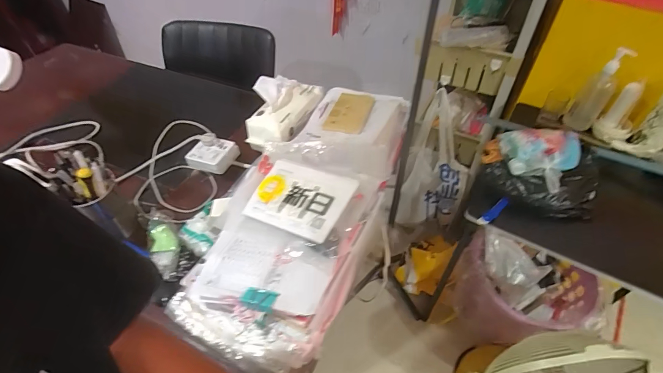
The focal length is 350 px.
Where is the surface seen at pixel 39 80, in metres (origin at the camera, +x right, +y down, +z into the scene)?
(-1.002, -0.364, 1.214)

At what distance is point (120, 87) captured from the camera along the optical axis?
129.4 centimetres

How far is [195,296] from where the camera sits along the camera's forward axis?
54.4 centimetres

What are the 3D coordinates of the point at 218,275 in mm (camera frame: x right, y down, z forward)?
(-180, 142, 566)

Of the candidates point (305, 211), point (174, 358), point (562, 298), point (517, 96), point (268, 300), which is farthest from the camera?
point (562, 298)

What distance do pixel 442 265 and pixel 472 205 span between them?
0.39m

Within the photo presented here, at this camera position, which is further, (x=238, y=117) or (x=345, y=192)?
(x=238, y=117)

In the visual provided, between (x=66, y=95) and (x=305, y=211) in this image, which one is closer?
(x=305, y=211)

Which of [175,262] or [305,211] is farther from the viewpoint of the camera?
[175,262]

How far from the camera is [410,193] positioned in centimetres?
143.3

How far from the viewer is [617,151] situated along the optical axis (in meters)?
0.87

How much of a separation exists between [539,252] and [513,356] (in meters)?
0.40

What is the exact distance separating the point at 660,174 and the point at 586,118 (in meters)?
0.21

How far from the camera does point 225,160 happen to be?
0.87 metres

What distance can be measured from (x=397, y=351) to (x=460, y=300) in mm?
292

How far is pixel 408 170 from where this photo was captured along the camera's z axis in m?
1.38

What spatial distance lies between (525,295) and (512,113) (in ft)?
1.88

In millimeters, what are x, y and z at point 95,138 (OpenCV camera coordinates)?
(-657, -133, 984)

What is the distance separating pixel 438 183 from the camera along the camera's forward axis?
1341 millimetres

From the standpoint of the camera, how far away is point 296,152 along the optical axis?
2.370 feet

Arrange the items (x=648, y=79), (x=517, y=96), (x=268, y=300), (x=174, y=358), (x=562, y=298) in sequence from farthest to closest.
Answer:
(x=562, y=298) → (x=517, y=96) → (x=648, y=79) → (x=268, y=300) → (x=174, y=358)

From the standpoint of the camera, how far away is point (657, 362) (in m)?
1.10

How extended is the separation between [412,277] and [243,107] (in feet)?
2.85
